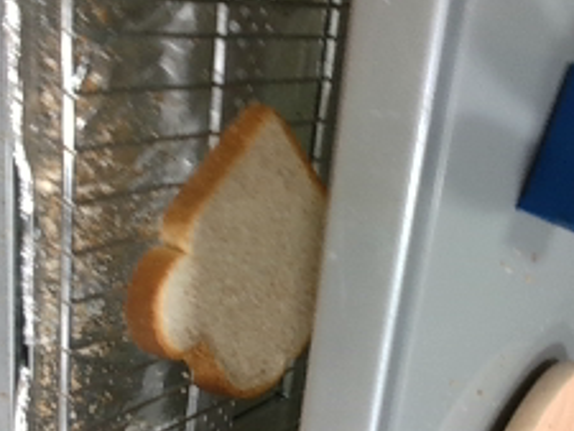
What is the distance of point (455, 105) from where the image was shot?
0.204 m

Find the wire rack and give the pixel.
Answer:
(110, 156)

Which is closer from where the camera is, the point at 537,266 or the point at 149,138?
the point at 537,266

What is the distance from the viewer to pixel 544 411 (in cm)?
29.3

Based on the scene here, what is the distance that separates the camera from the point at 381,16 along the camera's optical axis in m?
0.193

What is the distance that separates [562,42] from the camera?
0.791 feet

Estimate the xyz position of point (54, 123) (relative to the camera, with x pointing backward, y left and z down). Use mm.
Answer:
(-314, 90, -36)

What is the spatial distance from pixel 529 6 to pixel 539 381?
0.157 meters

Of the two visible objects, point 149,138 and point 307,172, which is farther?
point 149,138

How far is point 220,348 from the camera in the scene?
12.48 inches

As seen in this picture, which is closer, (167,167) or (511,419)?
(511,419)

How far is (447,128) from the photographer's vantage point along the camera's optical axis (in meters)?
0.205

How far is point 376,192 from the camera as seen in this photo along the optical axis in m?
0.207

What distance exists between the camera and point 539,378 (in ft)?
1.070

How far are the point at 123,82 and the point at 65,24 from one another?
0.133ft

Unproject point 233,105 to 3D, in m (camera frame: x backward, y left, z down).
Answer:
(-0.388, 0.026, -0.054)

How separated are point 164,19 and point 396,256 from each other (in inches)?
7.34

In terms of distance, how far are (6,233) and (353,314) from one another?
0.150 meters
